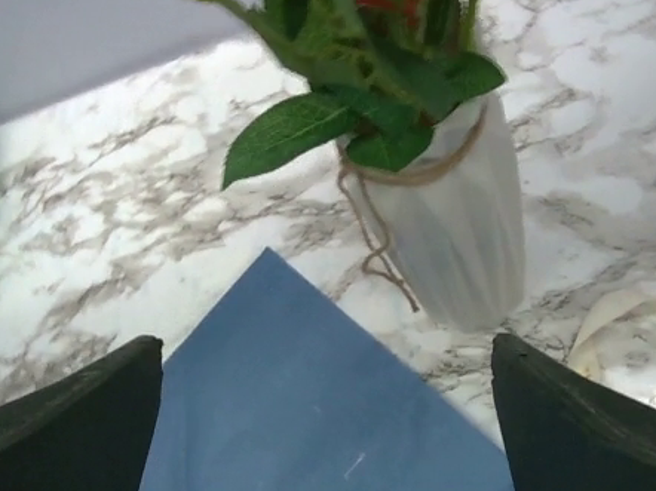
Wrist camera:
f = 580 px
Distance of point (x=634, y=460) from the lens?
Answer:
7.2 centimeters
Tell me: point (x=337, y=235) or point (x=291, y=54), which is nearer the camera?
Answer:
point (x=291, y=54)
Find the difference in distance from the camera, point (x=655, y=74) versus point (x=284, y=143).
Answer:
23.3 centimeters
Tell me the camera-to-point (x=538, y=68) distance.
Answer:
47.5 centimeters
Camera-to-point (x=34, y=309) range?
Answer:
55.1 centimeters
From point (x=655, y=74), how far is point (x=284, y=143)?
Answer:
36.6 centimeters
